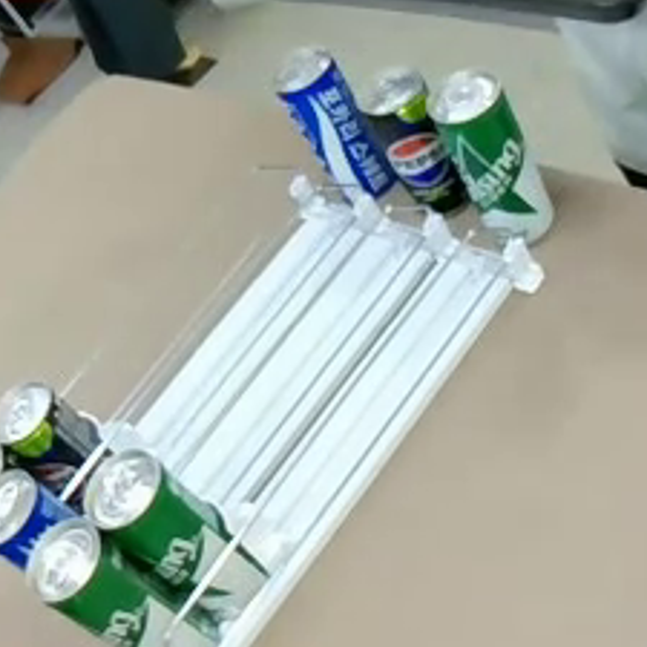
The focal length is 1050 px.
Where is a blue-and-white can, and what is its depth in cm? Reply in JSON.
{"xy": [311, 87], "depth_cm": 77.0}
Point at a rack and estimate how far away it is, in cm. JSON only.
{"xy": [300, 375], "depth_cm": 76.4}
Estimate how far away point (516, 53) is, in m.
2.36
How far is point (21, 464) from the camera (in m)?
0.69
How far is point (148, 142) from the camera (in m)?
1.06
